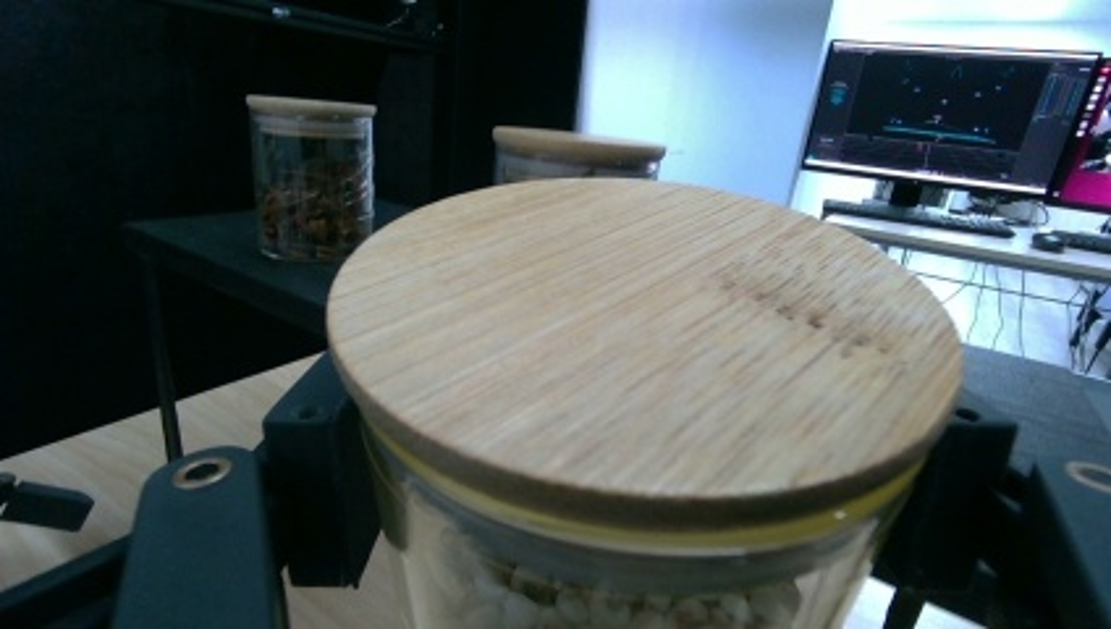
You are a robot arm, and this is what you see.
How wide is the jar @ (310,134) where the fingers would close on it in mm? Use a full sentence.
Side to side, the width of the jar @ (310,134) is about 60mm.
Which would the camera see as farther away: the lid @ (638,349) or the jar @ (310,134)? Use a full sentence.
Ranking the lid @ (638,349) and the jar @ (310,134) by depth, the farther comes out as the jar.
